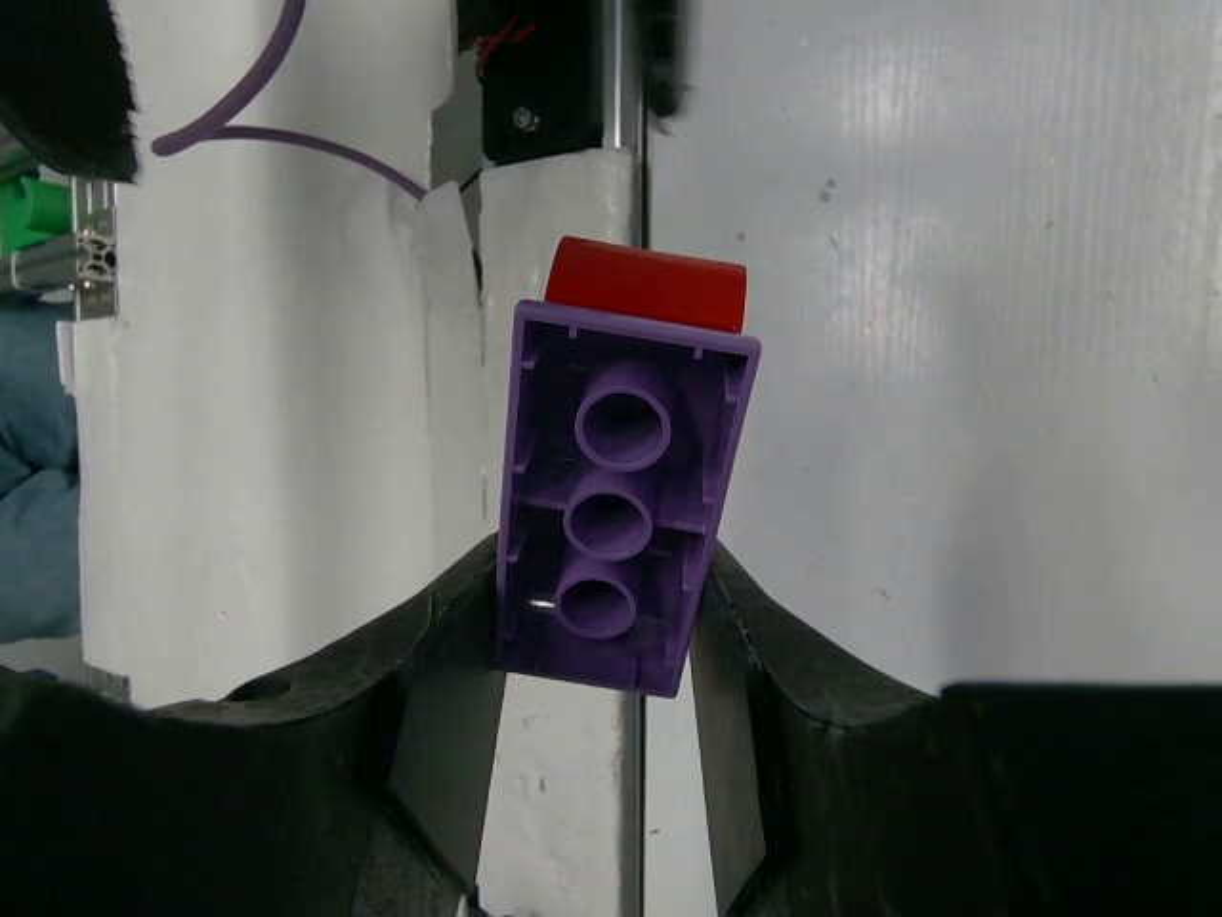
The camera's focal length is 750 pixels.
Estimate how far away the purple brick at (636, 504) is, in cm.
10.1
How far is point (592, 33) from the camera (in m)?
0.349
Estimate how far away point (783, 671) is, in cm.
8.0
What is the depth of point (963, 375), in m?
0.280
